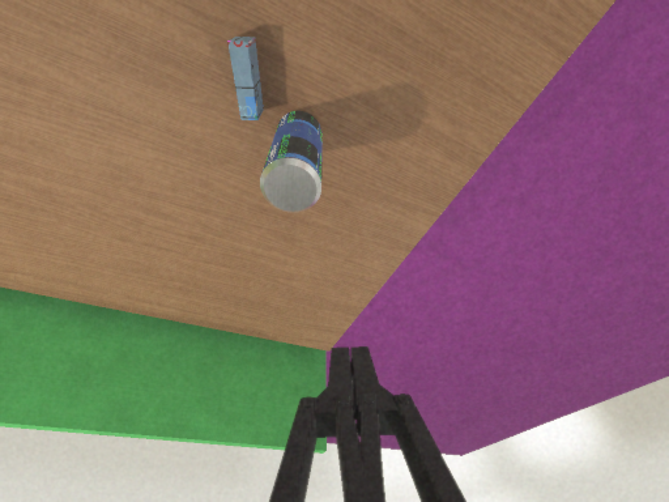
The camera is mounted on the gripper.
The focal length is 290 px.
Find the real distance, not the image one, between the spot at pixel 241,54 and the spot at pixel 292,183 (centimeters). 13.3 cm
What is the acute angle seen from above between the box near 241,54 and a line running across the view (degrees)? 88°
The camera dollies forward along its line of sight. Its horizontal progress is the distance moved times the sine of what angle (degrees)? 42°
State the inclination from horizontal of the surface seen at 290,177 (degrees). 0°
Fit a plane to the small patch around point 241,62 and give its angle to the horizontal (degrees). 0°
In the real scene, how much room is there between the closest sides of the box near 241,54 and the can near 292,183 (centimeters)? 2.1 cm
